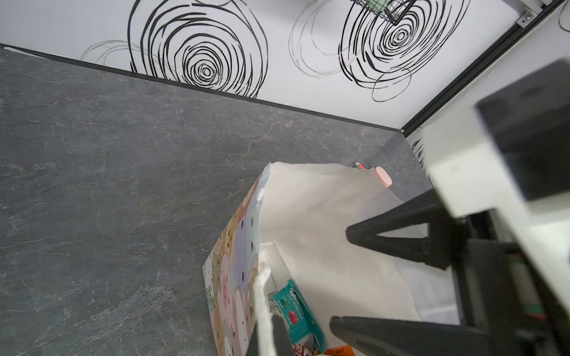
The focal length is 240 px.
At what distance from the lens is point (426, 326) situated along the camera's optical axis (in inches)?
4.59

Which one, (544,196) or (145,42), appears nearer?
(544,196)

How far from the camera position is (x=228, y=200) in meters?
0.441

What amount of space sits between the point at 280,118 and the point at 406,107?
492 millimetres

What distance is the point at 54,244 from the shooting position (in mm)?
290

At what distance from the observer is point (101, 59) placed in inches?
19.48

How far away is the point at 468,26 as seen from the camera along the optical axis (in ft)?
2.208

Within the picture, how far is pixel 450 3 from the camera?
61.0 centimetres

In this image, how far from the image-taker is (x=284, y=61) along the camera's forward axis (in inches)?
24.40

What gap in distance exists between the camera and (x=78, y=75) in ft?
1.439

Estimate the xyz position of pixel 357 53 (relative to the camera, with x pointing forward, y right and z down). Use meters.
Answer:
(0.657, 0.191, -0.308)

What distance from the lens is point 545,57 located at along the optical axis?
26.05 inches

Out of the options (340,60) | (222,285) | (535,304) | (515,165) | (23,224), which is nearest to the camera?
(515,165)

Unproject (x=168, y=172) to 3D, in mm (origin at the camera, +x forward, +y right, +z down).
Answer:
(417, -212, -8)

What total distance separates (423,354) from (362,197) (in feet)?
0.485

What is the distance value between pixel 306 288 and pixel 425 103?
80.4cm

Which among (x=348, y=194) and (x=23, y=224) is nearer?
(x=348, y=194)

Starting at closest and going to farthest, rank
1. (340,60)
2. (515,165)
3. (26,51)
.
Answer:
(515,165) → (26,51) → (340,60)

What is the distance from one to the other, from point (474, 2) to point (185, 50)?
0.700 metres

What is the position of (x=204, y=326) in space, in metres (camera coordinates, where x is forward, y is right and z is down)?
(0.319, -0.115, 0.199)

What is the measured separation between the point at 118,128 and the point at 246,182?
0.833ft

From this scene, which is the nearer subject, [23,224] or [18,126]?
[23,224]

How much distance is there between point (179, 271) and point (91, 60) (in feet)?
1.541
